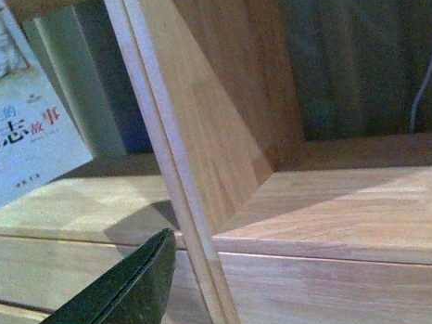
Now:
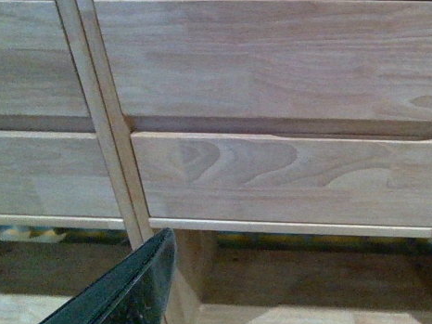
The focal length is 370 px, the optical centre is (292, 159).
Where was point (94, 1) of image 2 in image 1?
[218, 253]
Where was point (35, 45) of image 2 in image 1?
[173, 282]
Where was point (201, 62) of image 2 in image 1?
[322, 313]
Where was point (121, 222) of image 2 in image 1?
out of view
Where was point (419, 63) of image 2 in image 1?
out of view
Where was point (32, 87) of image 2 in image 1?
[171, 312]
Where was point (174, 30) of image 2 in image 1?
[293, 283]
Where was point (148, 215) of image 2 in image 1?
out of view
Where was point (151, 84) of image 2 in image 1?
out of view
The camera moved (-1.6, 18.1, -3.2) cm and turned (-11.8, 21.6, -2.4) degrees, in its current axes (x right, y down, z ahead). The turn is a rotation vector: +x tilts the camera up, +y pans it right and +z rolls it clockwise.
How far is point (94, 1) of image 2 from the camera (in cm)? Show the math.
Same point in image 1: (218, 253)
Lens distortion: small
Corrected for the turn = (218, 253) rotated by (11.8, -21.6, 2.4) degrees = (55, 176)
Parallax in y = 176 - 1 = 175 px
Pixels from centre = 176 - 159 = 17 px
Depth = (focal length · move down - pixels from centre · move ahead) / parallax = (370 · 18.1 - 17 · (-3.2)) / 175 = (6697 - (-54.4)) / 175 = 6751.4 / 175 = 38.6 cm
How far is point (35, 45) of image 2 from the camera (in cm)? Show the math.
Same point in image 1: (173, 282)
Lens distortion: small
Corrected for the turn = (173, 282) rotated by (11.8, -21.6, 2.4) degrees = (-5, 210)
Parallax in y = 210 - 45 = 165 px
Pixels from centre = 210 - 159 = 51 px
Depth = (focal length · move down - pixels from centre · move ahead) / parallax = (370 · 18.1 - 51 · (-3.2)) / 165 = (6697 - (-163.2)) / 165 = 6860.2 / 165 = 41.6 cm
